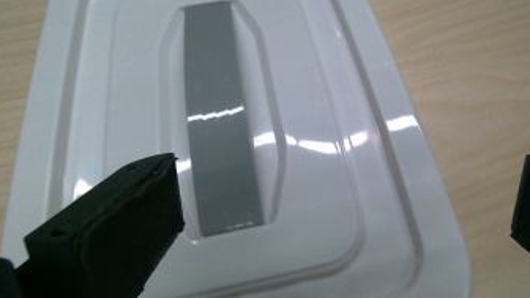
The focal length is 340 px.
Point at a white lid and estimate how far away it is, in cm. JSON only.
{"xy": [313, 196], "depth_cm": 14.8}
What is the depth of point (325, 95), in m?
0.170
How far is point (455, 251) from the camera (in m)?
0.127
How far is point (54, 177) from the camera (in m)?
0.144
